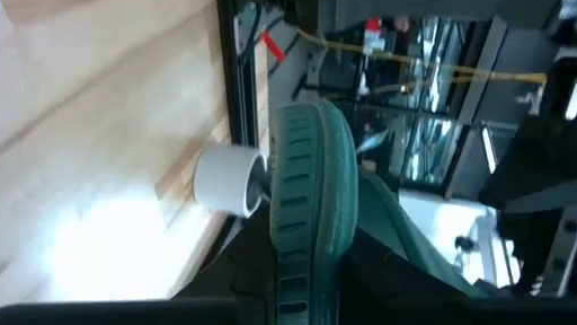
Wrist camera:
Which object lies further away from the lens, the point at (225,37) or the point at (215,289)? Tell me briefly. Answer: I'd go with the point at (225,37).
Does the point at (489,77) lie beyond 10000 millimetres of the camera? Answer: no
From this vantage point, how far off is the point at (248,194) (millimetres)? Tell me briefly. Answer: Maybe 509 millimetres.
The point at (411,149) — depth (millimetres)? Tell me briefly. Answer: Close to 5309 millimetres.
